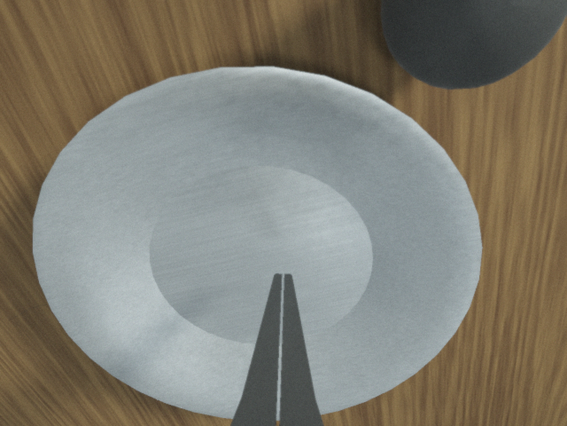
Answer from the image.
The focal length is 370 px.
The plate at x=243, y=209 has a depth from the camera of fourteen centimetres.
The point at x=344, y=329 has a depth from the camera of seventeen centimetres.
The point at x=23, y=174 has a depth from the camera of fourteen centimetres.
The point at x=165, y=297 has a depth from the camera of seventeen centimetres.
The point at x=44, y=346 has a depth from the camera of nineteen centimetres.
The point at x=412, y=263 has a depth from the camera of fifteen centimetres.
The range from the camera to the point at x=487, y=409 is twenty-one centimetres.
Straight-line distance, the plate at x=243, y=209 to the point at x=487, y=409: nineteen centimetres.
